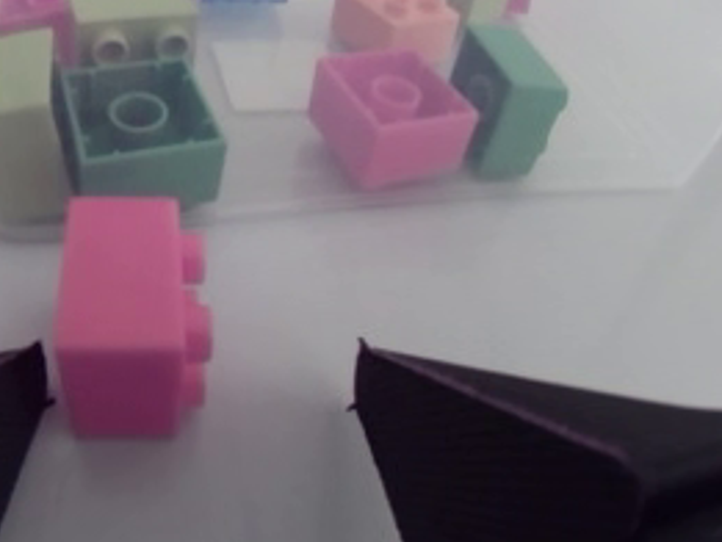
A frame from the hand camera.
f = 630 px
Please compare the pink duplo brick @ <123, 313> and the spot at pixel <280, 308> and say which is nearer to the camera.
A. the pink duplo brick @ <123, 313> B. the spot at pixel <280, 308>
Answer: A
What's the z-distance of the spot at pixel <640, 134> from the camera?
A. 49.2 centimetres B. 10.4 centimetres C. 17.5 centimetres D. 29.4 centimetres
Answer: C
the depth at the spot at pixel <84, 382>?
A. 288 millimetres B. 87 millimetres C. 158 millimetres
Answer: B
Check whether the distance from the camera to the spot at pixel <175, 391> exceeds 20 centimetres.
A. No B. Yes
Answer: A
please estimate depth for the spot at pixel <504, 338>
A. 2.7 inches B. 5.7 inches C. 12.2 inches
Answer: B
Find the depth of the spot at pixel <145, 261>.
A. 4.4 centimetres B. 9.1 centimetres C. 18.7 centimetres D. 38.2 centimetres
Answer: B
